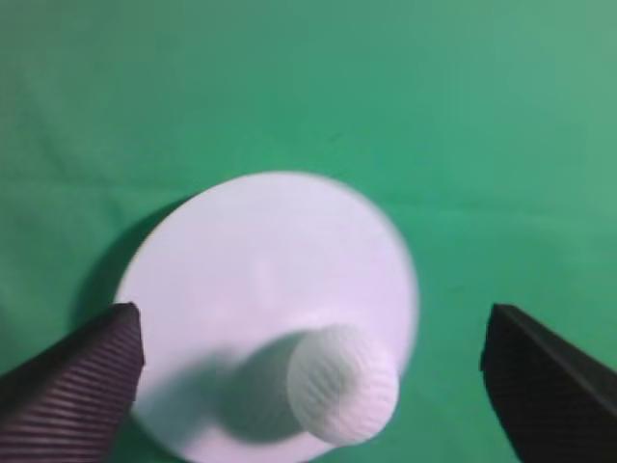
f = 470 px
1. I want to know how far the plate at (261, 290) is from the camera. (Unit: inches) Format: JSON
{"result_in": 7.5}
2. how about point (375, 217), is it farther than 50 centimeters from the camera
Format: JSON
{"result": false}
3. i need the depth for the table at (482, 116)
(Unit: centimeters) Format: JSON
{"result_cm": 19.6}
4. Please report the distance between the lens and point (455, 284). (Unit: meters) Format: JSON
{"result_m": 0.202}
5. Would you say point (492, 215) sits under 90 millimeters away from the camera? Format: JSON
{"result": false}
